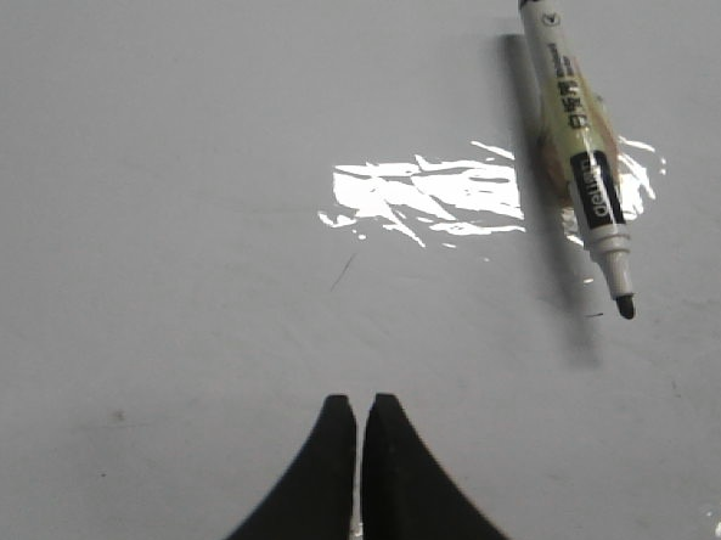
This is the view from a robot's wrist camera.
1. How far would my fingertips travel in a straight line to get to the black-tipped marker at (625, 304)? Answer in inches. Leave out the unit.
4.7
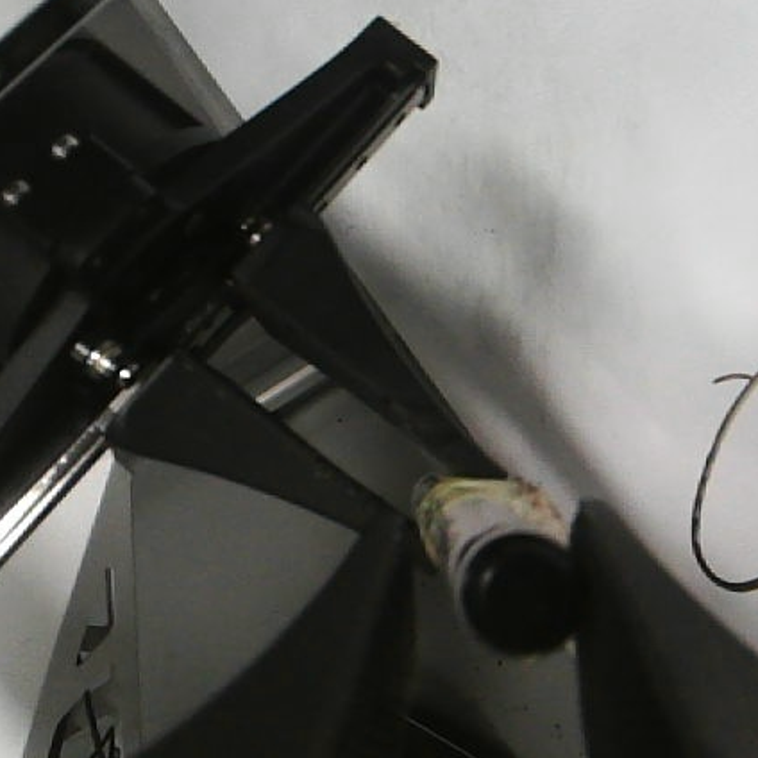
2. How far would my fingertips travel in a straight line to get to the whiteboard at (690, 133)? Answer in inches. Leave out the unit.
7.0
